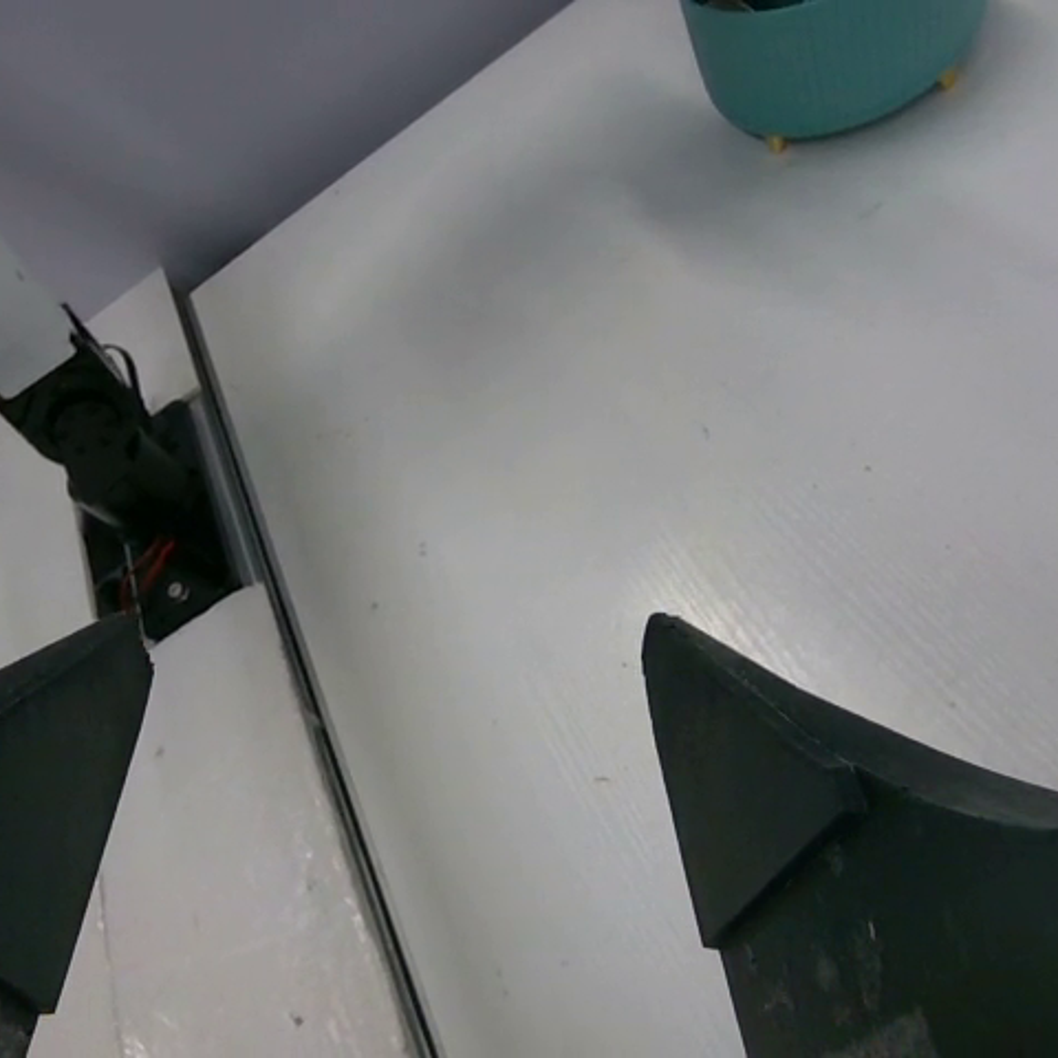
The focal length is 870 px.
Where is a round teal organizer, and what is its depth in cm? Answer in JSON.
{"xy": [812, 67], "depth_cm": 43.3}
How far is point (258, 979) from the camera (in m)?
0.387
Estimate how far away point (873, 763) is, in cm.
8.3
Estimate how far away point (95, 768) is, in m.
0.125
